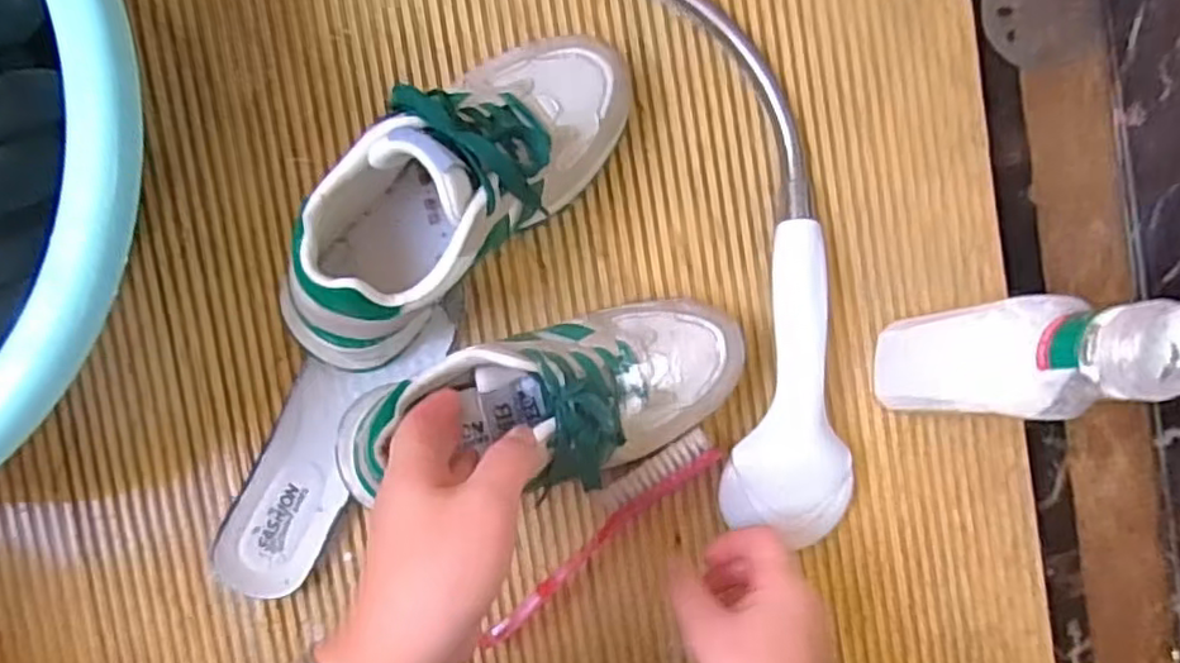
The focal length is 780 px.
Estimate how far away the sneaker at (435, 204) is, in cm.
43.1
